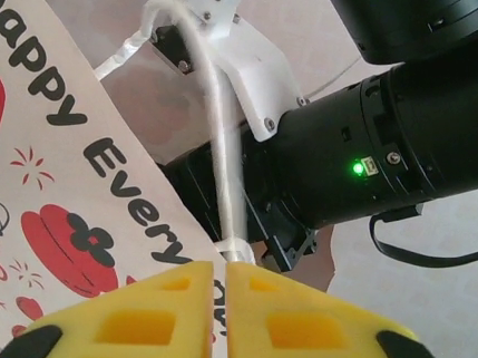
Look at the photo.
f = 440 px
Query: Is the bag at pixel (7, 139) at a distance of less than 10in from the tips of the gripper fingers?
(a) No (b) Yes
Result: b
